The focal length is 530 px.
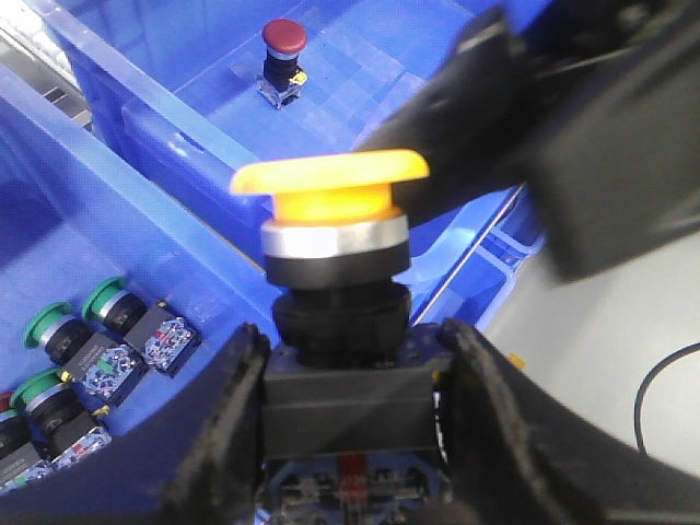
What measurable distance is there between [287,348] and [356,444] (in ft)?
0.084

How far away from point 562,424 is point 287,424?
0.050 meters

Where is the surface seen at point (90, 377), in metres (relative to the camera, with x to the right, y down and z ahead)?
(-0.172, 0.092, 0.357)

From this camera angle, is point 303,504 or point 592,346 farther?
point 592,346

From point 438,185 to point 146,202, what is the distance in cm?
18.9

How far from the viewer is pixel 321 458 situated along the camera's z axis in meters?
0.104

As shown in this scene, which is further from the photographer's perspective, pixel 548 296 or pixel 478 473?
pixel 548 296

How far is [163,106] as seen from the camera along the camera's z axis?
308 mm

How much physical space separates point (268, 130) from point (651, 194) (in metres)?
0.461

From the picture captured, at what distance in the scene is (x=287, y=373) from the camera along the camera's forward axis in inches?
4.13

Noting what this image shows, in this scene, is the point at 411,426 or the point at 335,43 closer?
the point at 411,426

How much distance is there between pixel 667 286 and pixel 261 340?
5.002 feet

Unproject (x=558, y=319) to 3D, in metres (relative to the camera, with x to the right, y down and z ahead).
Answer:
(0.511, 0.201, 1.328)

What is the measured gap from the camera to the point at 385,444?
0.337 feet

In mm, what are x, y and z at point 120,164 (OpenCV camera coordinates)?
(-122, -39, 287)

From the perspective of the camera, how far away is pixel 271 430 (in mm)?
104

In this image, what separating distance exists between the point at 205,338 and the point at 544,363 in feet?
3.498

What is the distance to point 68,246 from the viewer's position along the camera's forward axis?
429mm

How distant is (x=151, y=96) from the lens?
12.21 inches

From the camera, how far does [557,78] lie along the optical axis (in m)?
0.152

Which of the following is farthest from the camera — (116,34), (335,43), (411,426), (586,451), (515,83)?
(335,43)

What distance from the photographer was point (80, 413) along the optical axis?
347 mm

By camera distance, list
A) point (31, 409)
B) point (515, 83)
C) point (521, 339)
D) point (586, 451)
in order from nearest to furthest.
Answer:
1. point (586, 451)
2. point (515, 83)
3. point (31, 409)
4. point (521, 339)
